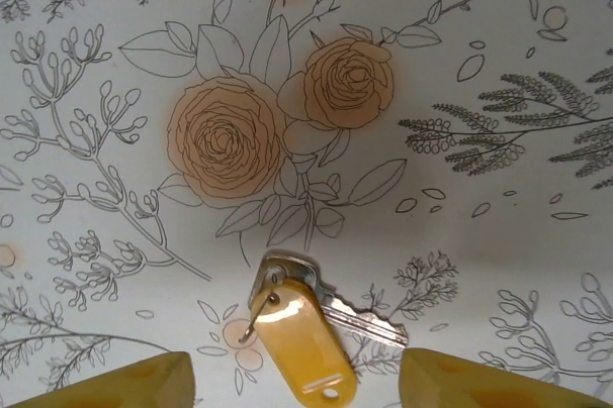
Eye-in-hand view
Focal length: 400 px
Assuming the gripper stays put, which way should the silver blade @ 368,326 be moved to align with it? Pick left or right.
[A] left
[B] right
[A] left
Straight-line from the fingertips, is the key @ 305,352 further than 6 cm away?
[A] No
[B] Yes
[A] No
